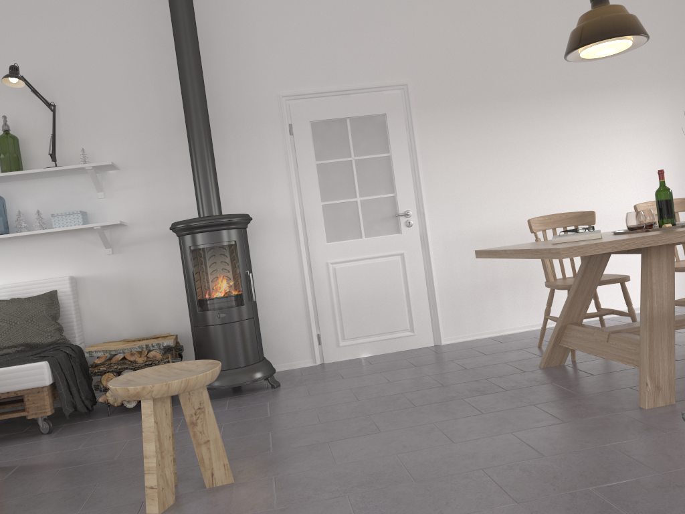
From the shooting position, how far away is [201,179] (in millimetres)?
3977

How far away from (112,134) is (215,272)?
1392mm

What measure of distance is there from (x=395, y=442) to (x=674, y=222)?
183 cm

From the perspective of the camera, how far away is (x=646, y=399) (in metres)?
2.60

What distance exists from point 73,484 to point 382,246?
2.73 m

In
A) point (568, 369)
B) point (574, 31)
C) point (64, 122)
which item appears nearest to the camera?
point (574, 31)

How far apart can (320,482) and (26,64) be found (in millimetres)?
3697

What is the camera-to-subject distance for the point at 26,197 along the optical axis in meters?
4.24

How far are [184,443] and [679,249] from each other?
424 cm

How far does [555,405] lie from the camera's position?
2.79 m

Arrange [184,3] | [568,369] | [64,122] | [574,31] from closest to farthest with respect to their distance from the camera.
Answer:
1. [574,31]
2. [568,369]
3. [184,3]
4. [64,122]

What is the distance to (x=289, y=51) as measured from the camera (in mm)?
4507

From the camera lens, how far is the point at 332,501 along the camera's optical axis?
207cm

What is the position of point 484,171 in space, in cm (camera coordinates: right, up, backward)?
(113, 68, -472)

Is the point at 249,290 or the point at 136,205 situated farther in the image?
the point at 136,205

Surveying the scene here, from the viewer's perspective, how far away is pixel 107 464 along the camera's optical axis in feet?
9.25

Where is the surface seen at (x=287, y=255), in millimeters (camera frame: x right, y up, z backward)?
(-419, 13, -4504)

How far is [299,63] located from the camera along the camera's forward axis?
452 cm

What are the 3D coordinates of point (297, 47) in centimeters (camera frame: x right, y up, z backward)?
(-34, 160, -451)

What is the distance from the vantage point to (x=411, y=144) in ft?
15.3

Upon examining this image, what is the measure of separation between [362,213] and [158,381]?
104 inches

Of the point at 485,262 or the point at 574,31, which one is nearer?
the point at 574,31

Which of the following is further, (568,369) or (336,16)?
(336,16)
